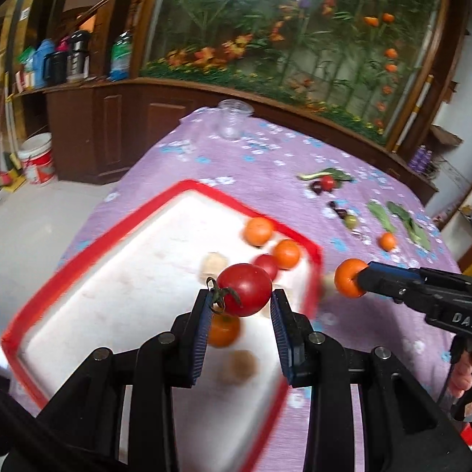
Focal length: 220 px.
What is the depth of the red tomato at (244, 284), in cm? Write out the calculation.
Real size ≈ 2.8 cm
Edge pixels: (237, 263), (254, 313)
Size in pixels = √((254 - 237)² + (313 - 263)²) = 53 px
Depth = focal length · real size / size in pixels = 220 · 2.8 / 53 = 11.6 cm
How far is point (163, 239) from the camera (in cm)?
23.9
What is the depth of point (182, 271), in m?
0.22
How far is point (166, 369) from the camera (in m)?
0.06
